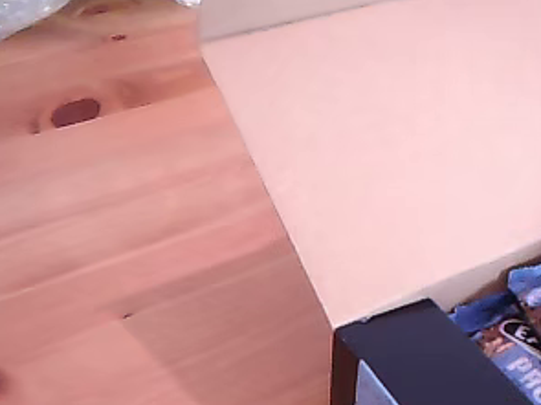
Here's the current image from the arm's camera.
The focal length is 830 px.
Out of pixel [382, 356] and pixel [475, 46], closest to the camera is pixel [382, 356].
The camera is separated from pixel [110, 356] by 44 cm.
The depth of pixel [224, 383] is 42 cm.
The camera sees pixel [162, 8] at a depth of 73 cm.
Between pixel [200, 129] and pixel [468, 175], the one closer to the camera is pixel [468, 175].
